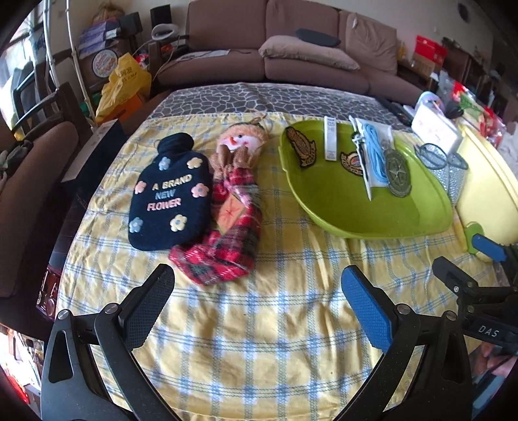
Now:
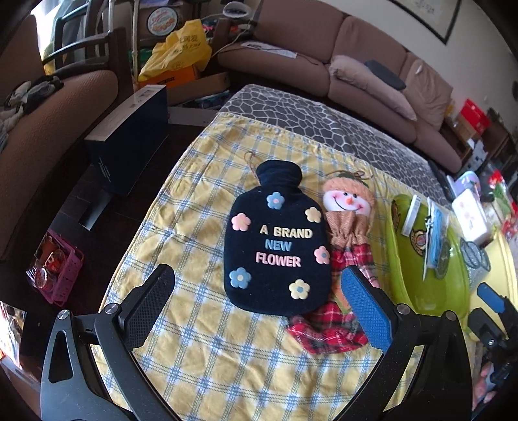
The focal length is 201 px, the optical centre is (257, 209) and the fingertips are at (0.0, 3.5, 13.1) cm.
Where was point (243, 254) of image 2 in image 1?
[139, 208]
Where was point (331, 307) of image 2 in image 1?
[213, 234]
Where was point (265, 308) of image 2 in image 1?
[152, 244]
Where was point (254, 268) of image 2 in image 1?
[145, 215]
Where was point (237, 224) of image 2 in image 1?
[137, 189]
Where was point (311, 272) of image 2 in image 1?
[189, 206]
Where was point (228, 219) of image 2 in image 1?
[134, 189]
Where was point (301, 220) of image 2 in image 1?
[183, 170]
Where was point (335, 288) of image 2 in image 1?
[217, 217]
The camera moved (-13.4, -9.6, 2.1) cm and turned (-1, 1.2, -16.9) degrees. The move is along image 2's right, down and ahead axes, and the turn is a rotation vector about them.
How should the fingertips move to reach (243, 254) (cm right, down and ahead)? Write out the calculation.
Match in image 1: (139, 208)
Lens distortion: too large to triangulate
Estimated depth ≈ 19.9 cm
Right of the camera = (x - centre x) · depth / focal length = (243 - 257) · 19.9 / 201 = -1.4 cm
Down from the camera = (y - centre y) · depth / focal length = (254 - 209) · 19.9 / 201 = 4.5 cm
From the fingertips = (right, down, depth) - fingertips = (-1.4, 4.5, 19.9) - (0.0, 3.5, 13.1) = (-1.4, 1.0, 6.8) cm
Would the fingertips close on that exact spot? no
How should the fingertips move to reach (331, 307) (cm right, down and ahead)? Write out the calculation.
Match in image 1: (213, 234)
Lens distortion: too large to triangulate
Estimated depth ≈ 18.4 cm
Right of the camera ≈ 7.9 cm
Down from the camera ≈ 10.4 cm
From the fingertips = (right, down, depth) - fingertips = (7.9, 10.4, 18.4) - (0.0, 3.5, 13.1) = (7.9, 6.9, 5.3) cm
Would the fingertips close on that exact spot? no
